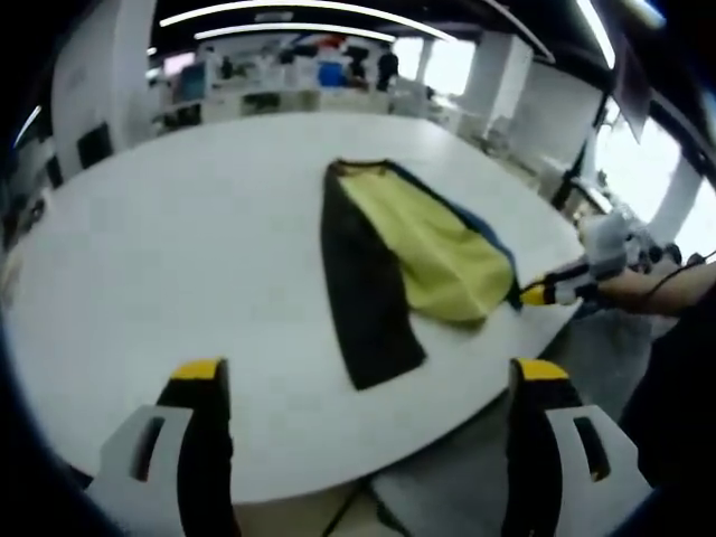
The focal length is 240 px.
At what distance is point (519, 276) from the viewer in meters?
0.373

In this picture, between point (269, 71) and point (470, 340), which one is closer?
point (470, 340)

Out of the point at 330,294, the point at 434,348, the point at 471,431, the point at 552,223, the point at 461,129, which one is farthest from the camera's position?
the point at 461,129

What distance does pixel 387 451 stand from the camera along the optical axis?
0.566ft

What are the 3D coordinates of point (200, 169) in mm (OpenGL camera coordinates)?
(-419, 233, -459)

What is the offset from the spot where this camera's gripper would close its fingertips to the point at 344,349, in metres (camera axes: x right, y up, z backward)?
(-0.022, -0.042, -0.117)

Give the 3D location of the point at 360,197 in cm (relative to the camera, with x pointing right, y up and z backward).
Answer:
(-1.1, 11.4, -41.0)

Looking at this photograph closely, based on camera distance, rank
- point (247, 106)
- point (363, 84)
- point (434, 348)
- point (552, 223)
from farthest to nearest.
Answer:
point (247, 106) > point (363, 84) > point (552, 223) > point (434, 348)

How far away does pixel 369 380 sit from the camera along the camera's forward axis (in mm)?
221

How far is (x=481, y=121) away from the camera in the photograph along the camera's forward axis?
123.99 inches

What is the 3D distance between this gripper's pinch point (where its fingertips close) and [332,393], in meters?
0.119

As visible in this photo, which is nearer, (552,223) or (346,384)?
(346,384)

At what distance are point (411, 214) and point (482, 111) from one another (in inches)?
172.52

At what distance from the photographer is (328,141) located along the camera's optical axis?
2.148ft

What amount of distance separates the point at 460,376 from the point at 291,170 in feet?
1.666

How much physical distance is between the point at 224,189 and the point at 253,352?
1.169ft

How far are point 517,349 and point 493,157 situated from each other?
152.14 inches

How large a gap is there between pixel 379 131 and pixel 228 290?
0.803 meters

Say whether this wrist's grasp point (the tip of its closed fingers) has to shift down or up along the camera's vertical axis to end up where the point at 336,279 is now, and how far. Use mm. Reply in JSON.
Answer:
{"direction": "up", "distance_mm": 29}

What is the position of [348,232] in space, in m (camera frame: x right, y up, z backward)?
(-0.027, 0.044, -0.351)

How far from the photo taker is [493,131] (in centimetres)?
309.8

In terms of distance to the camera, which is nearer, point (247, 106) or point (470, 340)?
point (470, 340)

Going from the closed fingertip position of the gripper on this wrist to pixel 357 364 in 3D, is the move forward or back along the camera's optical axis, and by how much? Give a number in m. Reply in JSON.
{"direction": "forward", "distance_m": 0.107}

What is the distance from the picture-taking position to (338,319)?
26.5 centimetres

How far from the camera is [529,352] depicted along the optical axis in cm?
26.5

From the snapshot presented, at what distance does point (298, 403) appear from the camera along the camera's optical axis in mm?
194

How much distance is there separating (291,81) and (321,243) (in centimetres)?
232.8
